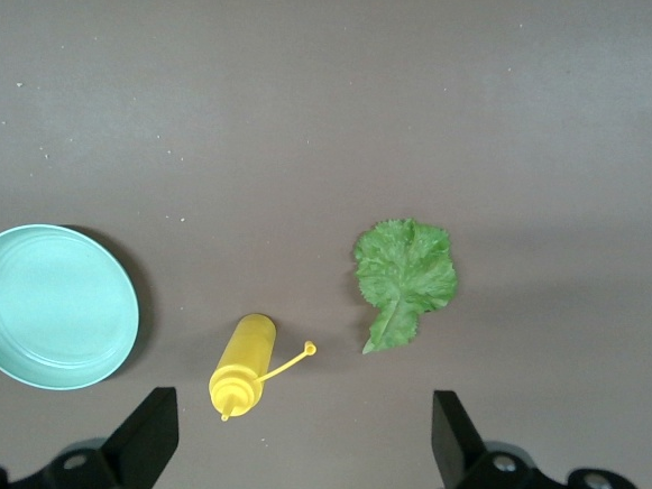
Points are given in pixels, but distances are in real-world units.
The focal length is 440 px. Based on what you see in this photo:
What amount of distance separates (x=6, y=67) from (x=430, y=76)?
458 millimetres

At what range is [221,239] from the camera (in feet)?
1.659

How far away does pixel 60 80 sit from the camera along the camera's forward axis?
0.475m

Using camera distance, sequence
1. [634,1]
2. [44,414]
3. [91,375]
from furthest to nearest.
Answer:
[44,414] > [91,375] > [634,1]

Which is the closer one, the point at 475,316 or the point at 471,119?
the point at 471,119

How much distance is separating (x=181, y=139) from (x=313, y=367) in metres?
0.309

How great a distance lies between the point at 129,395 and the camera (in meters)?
0.548

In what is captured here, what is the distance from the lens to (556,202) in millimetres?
487

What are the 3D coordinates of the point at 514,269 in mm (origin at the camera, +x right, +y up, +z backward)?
(222, -30, -504)

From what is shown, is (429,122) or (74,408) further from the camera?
(74,408)

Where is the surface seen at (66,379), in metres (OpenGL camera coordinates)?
(-0.309, -0.162, -0.524)

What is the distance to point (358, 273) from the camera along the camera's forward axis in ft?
1.639

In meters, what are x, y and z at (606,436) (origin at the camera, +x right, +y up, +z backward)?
(0.361, -0.248, -0.544)

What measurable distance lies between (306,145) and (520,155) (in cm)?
23.9

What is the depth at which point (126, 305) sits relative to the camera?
0.514m

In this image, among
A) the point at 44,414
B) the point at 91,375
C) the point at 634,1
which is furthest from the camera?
the point at 44,414

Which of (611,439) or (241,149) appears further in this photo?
(611,439)

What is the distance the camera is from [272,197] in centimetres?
49.5

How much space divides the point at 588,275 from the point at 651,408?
0.662ft

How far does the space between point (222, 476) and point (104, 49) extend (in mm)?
532

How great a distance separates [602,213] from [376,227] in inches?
10.29

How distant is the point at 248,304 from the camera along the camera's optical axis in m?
0.521

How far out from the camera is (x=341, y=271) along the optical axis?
511mm
